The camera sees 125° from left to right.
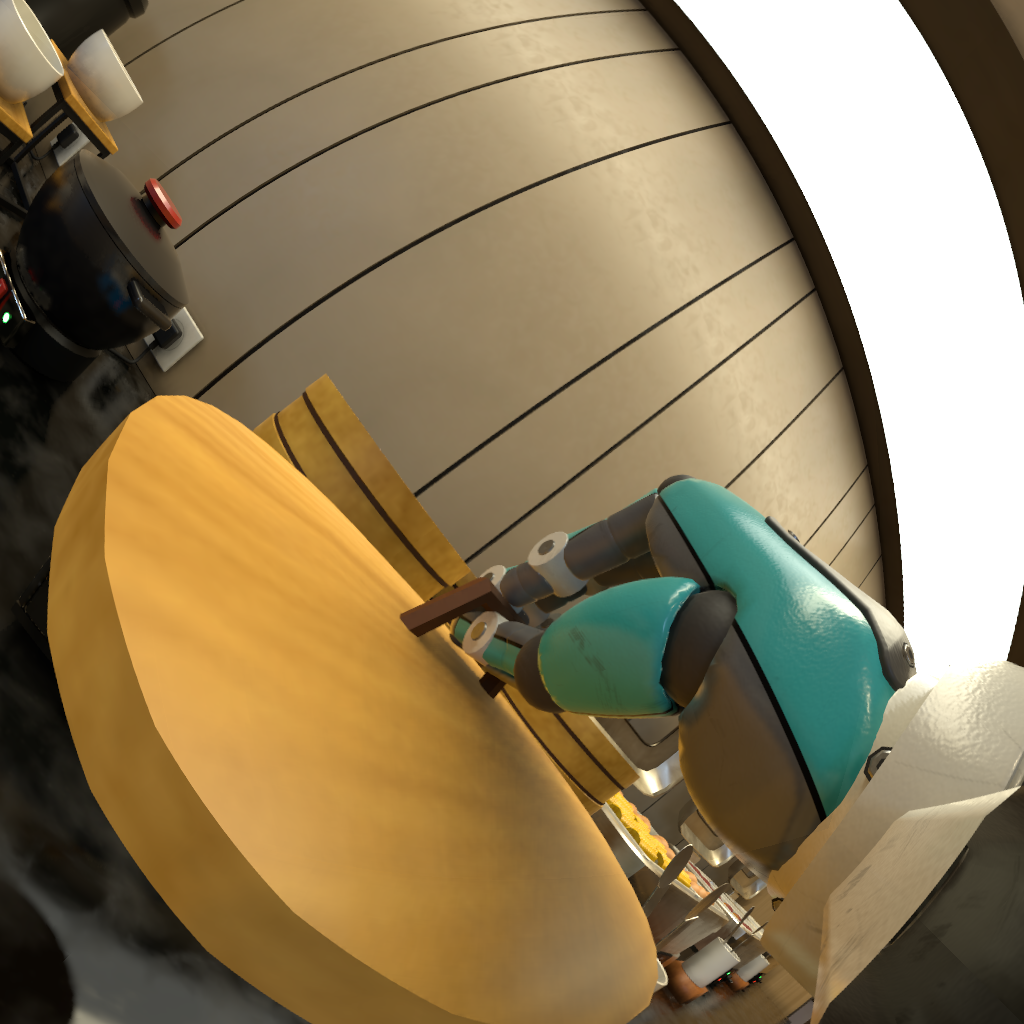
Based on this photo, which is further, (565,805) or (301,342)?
(301,342)

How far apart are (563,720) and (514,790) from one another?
286 mm

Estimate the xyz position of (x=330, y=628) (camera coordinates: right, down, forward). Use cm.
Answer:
(-2.4, 1.5, 5.7)

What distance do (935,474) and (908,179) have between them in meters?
0.776

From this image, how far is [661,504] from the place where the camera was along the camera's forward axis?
0.080 meters

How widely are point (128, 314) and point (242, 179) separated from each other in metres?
0.430

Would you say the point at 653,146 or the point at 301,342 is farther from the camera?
the point at 653,146

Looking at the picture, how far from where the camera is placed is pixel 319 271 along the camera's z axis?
2.003 feet

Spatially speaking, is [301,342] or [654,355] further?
[654,355]

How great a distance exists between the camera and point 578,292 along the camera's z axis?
0.751 meters

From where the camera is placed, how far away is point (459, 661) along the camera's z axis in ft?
0.365

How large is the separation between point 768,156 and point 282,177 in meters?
1.060

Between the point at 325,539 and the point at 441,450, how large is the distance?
66.2 centimetres

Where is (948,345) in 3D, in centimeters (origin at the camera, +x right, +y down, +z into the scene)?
(99.2, -37.8, 68.5)

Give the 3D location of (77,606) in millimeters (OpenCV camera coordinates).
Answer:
(-39, 8, 28)

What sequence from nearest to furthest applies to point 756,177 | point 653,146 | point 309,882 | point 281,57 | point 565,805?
point 309,882 → point 565,805 → point 281,57 → point 653,146 → point 756,177

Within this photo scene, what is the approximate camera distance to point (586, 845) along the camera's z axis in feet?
0.255

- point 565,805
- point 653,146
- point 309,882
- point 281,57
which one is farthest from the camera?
point 653,146

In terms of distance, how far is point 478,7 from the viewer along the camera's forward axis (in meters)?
0.549

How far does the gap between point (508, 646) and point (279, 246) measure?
2.455 ft

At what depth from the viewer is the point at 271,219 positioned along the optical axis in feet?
1.849

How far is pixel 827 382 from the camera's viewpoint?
1010 millimetres

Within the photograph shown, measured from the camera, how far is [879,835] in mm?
23
